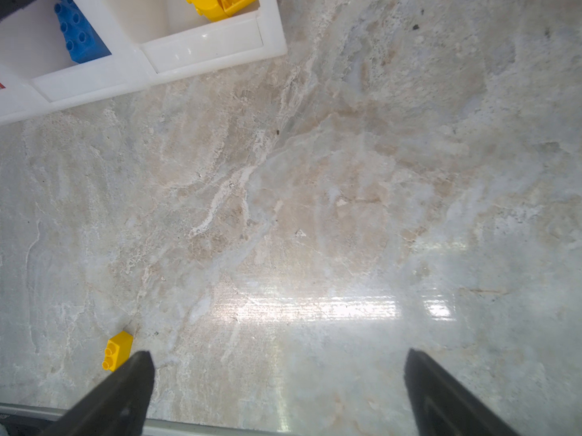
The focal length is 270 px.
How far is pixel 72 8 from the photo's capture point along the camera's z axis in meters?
0.236

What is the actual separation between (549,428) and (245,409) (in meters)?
0.248

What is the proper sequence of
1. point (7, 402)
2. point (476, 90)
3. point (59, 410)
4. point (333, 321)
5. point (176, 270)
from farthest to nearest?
point (7, 402), point (59, 410), point (176, 270), point (333, 321), point (476, 90)

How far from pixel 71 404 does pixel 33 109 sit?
335mm

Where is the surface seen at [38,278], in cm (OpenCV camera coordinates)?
(-31.2, 7.0, 32.3)

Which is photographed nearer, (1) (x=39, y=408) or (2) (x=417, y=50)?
(2) (x=417, y=50)

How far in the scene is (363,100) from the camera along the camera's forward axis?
208 mm

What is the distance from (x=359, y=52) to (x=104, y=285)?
13.22 inches

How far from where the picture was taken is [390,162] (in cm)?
21.0

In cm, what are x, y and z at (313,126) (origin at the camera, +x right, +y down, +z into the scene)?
(1.8, -7.0, 22.0)

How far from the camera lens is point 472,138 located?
195 mm

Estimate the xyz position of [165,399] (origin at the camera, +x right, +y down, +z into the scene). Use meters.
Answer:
(-0.139, 0.188, 0.297)

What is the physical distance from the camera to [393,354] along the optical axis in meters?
0.229

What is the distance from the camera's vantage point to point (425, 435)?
0.280 feet

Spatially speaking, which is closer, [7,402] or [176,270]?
[176,270]

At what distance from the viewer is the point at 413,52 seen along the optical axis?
19.6 centimetres

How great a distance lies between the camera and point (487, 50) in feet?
0.609

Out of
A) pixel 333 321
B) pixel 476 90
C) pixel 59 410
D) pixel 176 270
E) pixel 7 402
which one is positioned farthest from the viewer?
pixel 7 402

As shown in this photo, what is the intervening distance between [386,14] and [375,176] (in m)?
0.110

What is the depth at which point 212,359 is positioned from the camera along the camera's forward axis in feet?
0.901

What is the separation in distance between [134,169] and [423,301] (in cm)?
28.9
